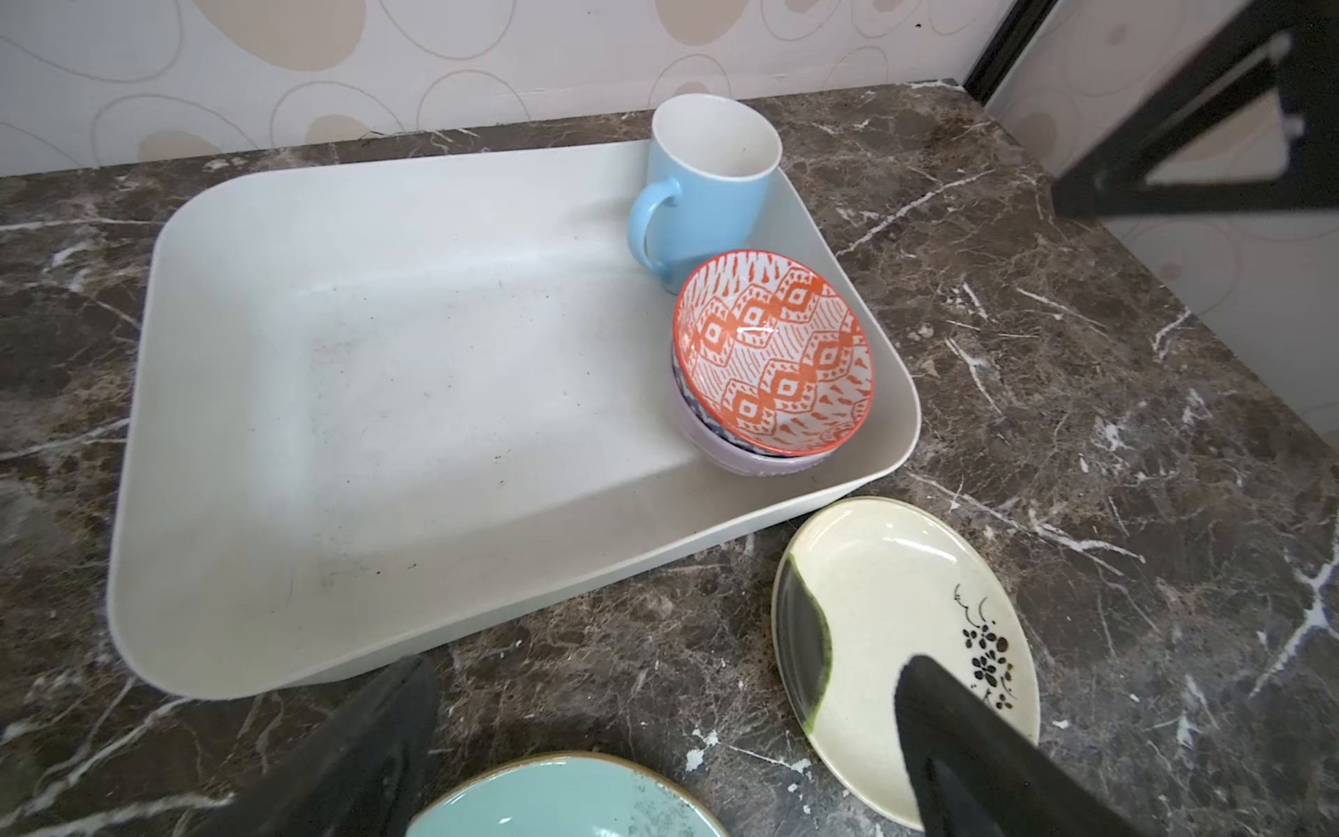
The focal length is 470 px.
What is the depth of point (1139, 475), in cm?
36.2
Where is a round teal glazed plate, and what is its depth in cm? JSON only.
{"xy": [555, 794], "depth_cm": 20.8}
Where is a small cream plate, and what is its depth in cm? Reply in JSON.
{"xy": [886, 591], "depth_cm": 28.0}
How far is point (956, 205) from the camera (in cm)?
48.3
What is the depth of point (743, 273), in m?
0.280
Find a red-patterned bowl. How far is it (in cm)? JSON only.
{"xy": [769, 335], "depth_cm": 30.4}
